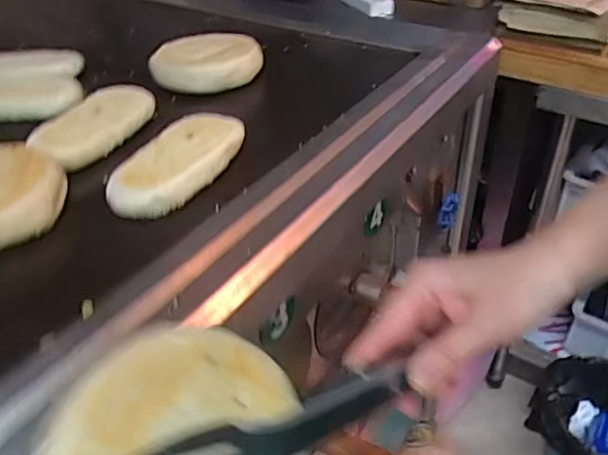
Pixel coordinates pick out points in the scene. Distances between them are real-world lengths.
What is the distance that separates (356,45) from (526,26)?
36.4 cm

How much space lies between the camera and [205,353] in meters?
0.25

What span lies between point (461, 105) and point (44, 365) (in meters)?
0.54

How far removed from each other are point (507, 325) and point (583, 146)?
96.1 centimetres

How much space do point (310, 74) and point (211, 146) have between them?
24.5cm

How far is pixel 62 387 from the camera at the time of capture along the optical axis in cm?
32.7

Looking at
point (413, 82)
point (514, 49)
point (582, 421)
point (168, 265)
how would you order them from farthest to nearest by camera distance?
point (582, 421) > point (514, 49) > point (413, 82) > point (168, 265)

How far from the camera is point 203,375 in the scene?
0.24m

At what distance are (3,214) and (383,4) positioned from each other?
106.2cm

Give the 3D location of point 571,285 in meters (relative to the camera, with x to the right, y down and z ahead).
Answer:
(0.156, 0.034, 0.334)

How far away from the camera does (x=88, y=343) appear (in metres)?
0.35

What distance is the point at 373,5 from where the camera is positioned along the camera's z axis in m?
1.28

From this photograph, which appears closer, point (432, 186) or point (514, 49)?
point (432, 186)

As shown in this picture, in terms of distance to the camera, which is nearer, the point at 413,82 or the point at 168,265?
the point at 168,265

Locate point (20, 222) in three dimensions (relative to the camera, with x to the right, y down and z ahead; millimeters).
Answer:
(-214, -4, 433)

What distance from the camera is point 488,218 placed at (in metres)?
1.26

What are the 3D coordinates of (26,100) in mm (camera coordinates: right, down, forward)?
(-302, -138, 624)

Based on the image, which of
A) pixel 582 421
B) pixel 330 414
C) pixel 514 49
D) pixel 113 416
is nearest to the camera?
pixel 113 416

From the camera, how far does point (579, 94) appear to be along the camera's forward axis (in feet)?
2.96

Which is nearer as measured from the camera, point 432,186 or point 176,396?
point 176,396

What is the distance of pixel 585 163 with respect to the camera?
46.23 inches

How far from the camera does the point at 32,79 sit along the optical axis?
65.4cm

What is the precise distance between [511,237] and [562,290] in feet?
3.06
